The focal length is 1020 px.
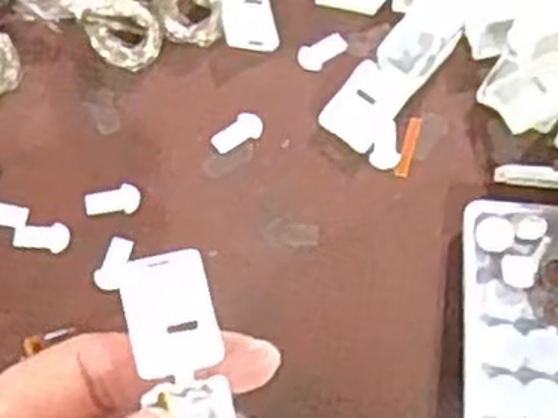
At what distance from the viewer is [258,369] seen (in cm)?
23.6

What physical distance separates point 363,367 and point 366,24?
0.402 feet

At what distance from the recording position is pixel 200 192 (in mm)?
338

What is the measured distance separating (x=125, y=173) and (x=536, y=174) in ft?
0.44

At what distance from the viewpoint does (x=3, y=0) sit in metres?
0.35

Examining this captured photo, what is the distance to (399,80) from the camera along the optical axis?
35.3 cm

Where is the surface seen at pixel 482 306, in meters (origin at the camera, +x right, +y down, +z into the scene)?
(0.064, 0.031, 0.321)

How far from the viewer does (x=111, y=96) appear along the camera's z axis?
34.9 centimetres

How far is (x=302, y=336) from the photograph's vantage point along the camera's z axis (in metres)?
0.33

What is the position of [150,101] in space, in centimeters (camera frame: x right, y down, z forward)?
(-4.4, -3.7, 34.8)

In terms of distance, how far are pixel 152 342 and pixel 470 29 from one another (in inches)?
7.22

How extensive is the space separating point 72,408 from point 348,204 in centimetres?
13.5

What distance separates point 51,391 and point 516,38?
0.20 meters

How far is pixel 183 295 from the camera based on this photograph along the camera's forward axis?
238 mm

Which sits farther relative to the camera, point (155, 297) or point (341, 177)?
point (341, 177)

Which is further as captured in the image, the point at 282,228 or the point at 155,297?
the point at 282,228

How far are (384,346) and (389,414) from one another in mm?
21

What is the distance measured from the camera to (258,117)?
1.143 feet

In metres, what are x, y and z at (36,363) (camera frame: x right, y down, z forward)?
(-0.058, 0.037, 0.240)

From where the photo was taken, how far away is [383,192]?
34.4 cm

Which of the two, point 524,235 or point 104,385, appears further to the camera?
point 524,235
